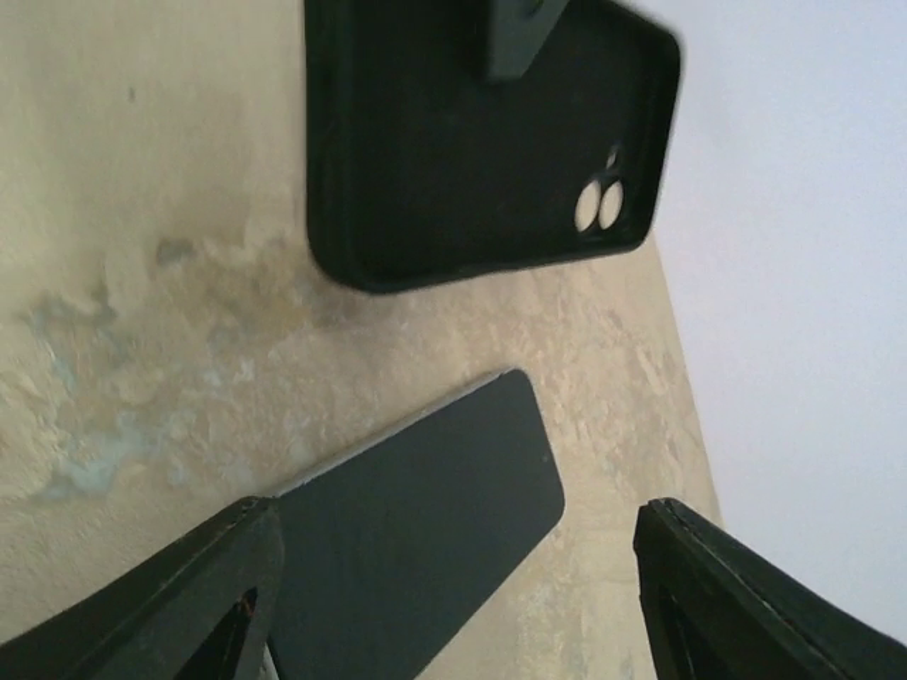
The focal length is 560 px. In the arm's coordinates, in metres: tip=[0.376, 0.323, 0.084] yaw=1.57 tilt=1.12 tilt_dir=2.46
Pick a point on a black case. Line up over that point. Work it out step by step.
Black case: at (448, 169)
Going straight down, the gripper lands at: (230, 525)
Offset right in the picture ~ 0.011 m
Offset up in the picture ~ 0.084 m
Picture right, in the arm's axes = (cos(yaw), sin(yaw)) = (cos(1.57), sin(1.57)) = (0.001, 1.000)
Picture up, in the arm's axes = (-sin(yaw), cos(yaw)) = (-1.000, 0.001)
Move = offset right * picture right + offset up * picture up = 0.011 * (0.001, 1.000) + 0.084 * (-1.000, 0.001) = (-0.084, 0.011) m
New position = tip + move = (0.376, 0.323) + (-0.084, 0.011) = (0.292, 0.334) m
Length of the move = sqrt((-0.084)**2 + 0.011**2) = 0.085 m
Lined up to begin with (within 0.02 m)? 0.085 >= 0.02, so no
